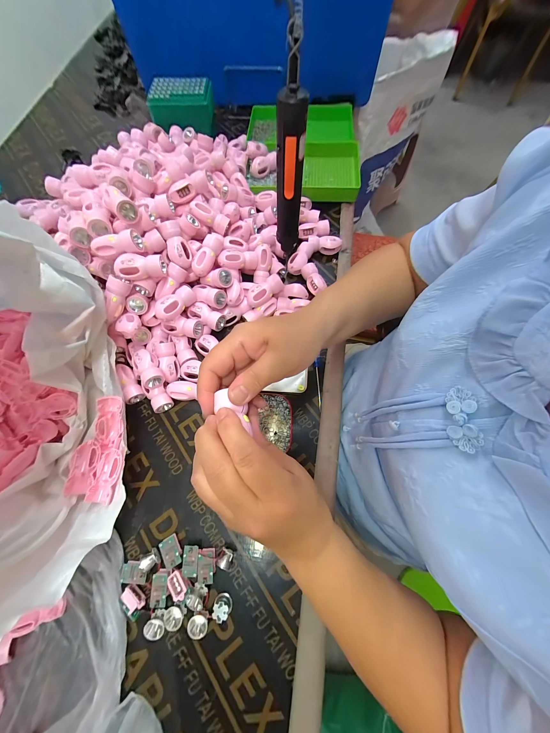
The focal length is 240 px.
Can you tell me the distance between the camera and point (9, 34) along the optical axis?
38.15 inches

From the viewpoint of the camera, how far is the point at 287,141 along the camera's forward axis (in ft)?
0.85

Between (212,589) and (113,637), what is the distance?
118 mm

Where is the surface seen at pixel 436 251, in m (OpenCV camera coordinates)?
(0.177, -0.126, 0.267)

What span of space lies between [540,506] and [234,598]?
342 millimetres

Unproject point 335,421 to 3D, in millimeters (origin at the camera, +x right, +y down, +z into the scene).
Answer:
(95, 86, 379)

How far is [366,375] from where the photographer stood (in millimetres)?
384

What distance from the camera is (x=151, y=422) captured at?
391 mm

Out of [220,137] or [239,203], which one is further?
[220,137]

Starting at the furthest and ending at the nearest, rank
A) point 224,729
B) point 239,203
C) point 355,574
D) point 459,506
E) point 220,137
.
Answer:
point 220,137
point 239,203
point 224,729
point 355,574
point 459,506

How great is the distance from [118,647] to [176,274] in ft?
1.59

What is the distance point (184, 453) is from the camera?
1.230 ft

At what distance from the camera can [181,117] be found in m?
0.55

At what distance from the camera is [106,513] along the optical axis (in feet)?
1.01

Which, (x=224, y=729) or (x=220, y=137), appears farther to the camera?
(x=220, y=137)

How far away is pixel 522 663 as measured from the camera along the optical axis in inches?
5.64

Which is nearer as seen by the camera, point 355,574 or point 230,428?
point 230,428

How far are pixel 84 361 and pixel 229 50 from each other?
0.78m

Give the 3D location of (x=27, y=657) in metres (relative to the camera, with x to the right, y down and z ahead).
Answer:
(-0.300, 0.353, 0.296)

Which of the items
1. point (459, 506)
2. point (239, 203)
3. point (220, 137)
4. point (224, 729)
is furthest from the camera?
point (220, 137)

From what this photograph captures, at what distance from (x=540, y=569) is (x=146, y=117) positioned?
0.90 metres

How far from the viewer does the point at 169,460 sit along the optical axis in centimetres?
37.2

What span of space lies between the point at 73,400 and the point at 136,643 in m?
0.32
